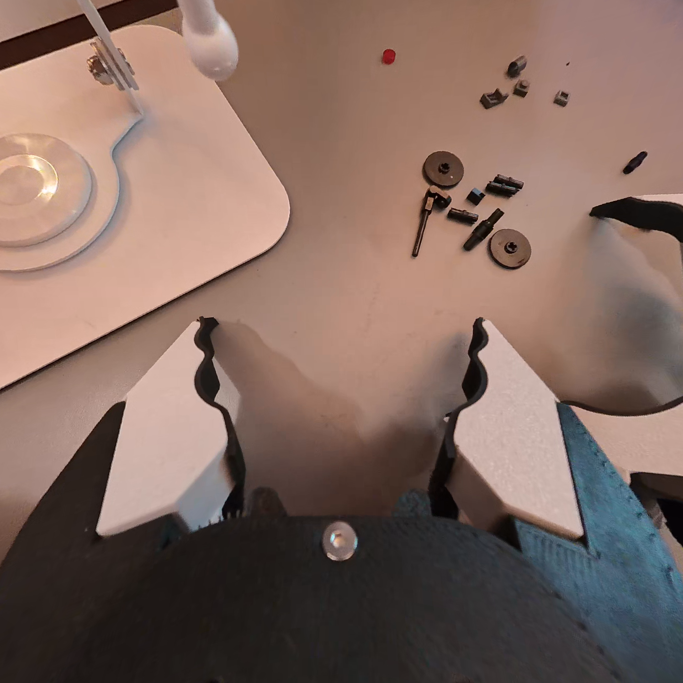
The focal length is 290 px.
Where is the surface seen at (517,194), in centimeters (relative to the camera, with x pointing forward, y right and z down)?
(17.1, 10.5, -8.8)

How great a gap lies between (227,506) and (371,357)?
9.5cm

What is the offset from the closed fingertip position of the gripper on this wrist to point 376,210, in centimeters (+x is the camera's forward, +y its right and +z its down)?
(1.2, 2.0, -5.9)

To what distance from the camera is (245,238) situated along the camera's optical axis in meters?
0.152

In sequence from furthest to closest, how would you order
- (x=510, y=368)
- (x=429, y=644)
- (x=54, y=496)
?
1. (x=510, y=368)
2. (x=54, y=496)
3. (x=429, y=644)

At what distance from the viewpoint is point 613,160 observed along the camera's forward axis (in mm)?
179

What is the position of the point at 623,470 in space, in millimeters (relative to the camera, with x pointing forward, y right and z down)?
(86, 85, 39)

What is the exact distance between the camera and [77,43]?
6.79 inches

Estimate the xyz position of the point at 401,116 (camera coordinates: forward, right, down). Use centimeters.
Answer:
(17.7, 3.7, -13.9)

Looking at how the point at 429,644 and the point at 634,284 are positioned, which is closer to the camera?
the point at 429,644

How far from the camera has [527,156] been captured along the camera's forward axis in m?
0.176

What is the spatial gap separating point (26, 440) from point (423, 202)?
0.228 metres

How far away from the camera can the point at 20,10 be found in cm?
17.4

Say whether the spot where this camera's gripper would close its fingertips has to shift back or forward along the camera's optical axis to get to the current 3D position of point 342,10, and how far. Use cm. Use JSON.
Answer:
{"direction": "forward", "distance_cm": 3.9}

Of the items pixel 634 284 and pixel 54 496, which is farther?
pixel 634 284

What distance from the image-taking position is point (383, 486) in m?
0.135

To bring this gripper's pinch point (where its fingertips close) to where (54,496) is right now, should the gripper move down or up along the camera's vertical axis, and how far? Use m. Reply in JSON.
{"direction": "down", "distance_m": 0.048}

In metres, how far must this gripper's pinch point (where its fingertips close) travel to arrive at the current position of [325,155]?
0.096

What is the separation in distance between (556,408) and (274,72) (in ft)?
0.763

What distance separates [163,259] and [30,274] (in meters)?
0.062

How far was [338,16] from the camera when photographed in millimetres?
189

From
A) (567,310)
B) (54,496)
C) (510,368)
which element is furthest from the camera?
(567,310)

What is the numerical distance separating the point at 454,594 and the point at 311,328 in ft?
0.388

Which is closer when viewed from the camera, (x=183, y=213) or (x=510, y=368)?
(x=510, y=368)

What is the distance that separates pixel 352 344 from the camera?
0.483ft

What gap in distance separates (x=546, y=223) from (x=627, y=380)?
0.317ft

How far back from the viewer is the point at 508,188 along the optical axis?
0.165 m
